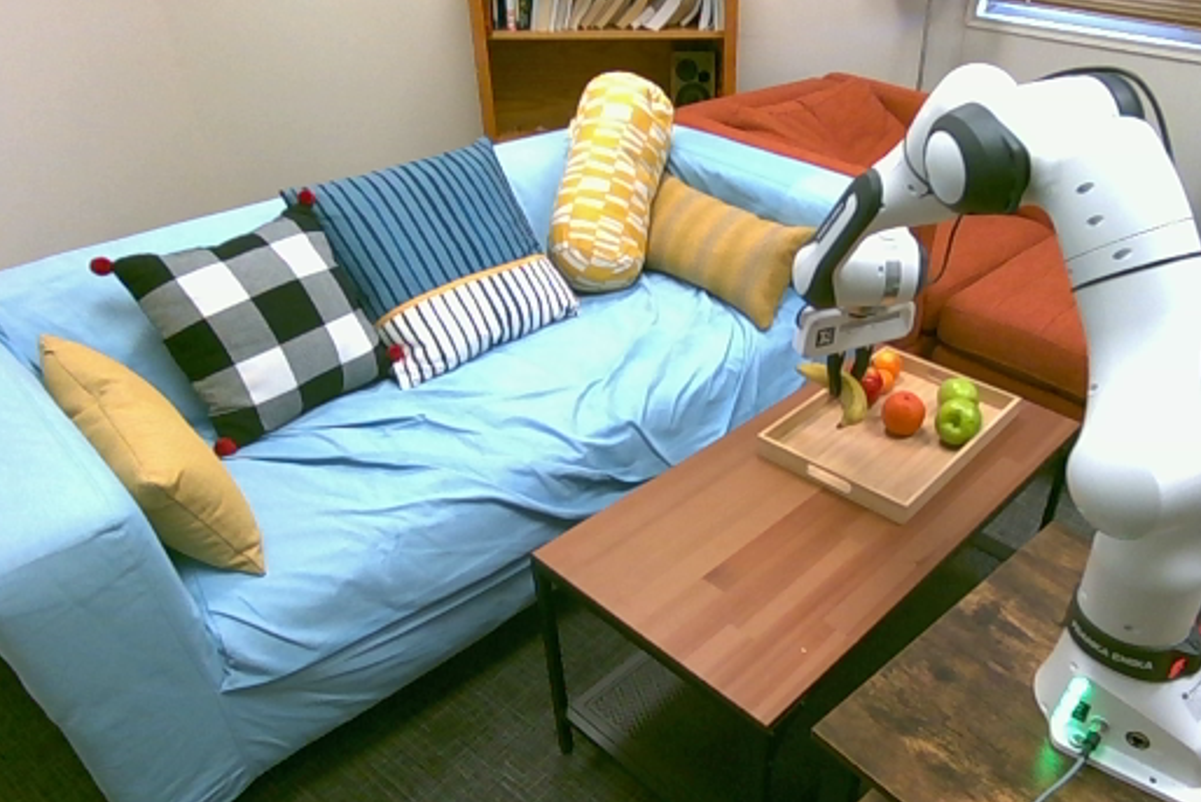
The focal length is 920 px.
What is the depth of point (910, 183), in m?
1.032
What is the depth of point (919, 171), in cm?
101.7
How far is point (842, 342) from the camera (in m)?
1.404
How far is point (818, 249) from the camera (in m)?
1.190
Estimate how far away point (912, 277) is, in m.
1.222
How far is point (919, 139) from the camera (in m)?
1.018
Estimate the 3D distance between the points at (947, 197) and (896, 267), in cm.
19.9
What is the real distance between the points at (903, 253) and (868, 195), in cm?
16.7
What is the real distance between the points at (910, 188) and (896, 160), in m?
0.042
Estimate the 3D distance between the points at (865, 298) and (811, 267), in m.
0.085
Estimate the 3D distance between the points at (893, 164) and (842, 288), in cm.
19.5
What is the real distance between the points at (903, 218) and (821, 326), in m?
0.319
